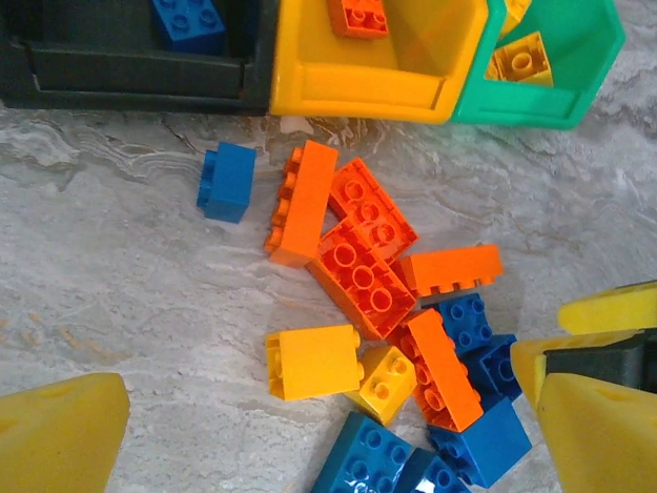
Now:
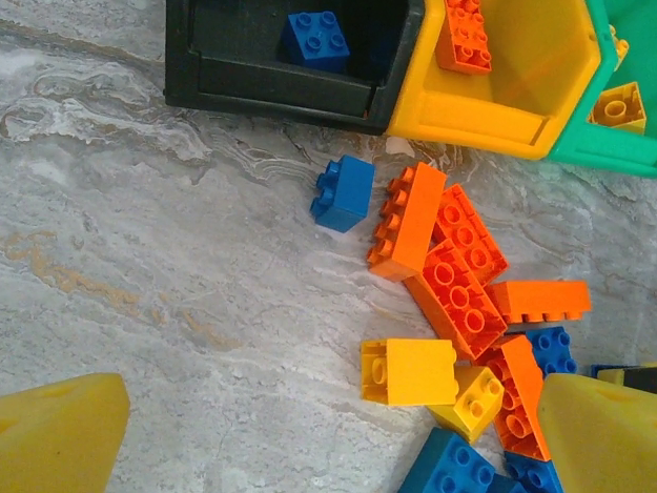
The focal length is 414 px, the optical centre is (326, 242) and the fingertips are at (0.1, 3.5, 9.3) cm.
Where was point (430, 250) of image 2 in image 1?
[326, 232]
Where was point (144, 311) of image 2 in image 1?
[13, 335]
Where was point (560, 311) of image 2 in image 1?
[472, 278]
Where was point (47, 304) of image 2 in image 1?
out of view
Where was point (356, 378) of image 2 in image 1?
[261, 373]
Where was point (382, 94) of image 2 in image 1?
[252, 71]
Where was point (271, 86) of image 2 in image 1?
[125, 75]
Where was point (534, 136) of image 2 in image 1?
[433, 99]
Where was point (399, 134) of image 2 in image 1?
[284, 112]
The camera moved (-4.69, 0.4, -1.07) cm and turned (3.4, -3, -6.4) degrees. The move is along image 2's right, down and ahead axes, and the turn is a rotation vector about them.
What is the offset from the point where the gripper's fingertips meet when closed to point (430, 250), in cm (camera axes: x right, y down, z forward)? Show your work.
In image 1: (326, 232)
Lens distortion: small
Without the rotation = (326, 232) rotated by (-3.4, 3, 6.4) degrees = (347, 258)
Shift in x = 347 - 430 = -83 px
Pixels from centre = 347 - 326 = 21 px
Depth = (focal length * move right - pixels from centre * move ahead) / shift = (414 * (-4.69) - 21 * (-1.07)) / (-83) = (-1941.66 - (-22.47)) / (-83) = -1919.19 / (-83) = 23.1 cm
Right of the camera = (x - centre x) * depth / focal length = (430 - 326) * 23.1 / 414 = 5.8 cm
Down from the camera = (y - centre y) * depth / focal length = (250 - 242) * 23.1 / 414 = 0.4 cm
Offset = (right, down, depth) - fingertips = (5.8, 0.4, 23.1) - (0.1, 3.5, 9.3) = (5.7, -3.1, 13.8) cm
Would closing now pinch that exact spot? no
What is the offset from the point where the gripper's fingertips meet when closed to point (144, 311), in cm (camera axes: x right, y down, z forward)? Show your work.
In image 1: (13, 335)
Lens distortion: small
Without the rotation = (13, 335) rotated by (-3.4, 3, 6.4) degrees = (33, 323)
Shift in x = 33 - 144 = -111 px
Pixels from centre = 33 - 326 = -293 px
Depth = (focal length * move right - pixels from centre * move ahead) / shift = (414 * (-4.69) - (-293) * (-1.07)) / (-111) = (-1941.66 - 313.51) / (-111) = -2255.17 / (-111) = 20.3 cm
Right of the camera = (x - centre x) * depth / focal length = (144 - 326) * 20.3 / 414 = -8.9 cm
Down from the camera = (y - centre y) * depth / focal length = (311 - 242) * 20.3 / 414 = 3.4 cm
Offset = (right, down, depth) - fingertips = (-8.9, 3.4, 20.3) - (0.1, 3.5, 9.3) = (-9.0, -0.1, 11.0) cm
Would closing now pinch that exact spot? no
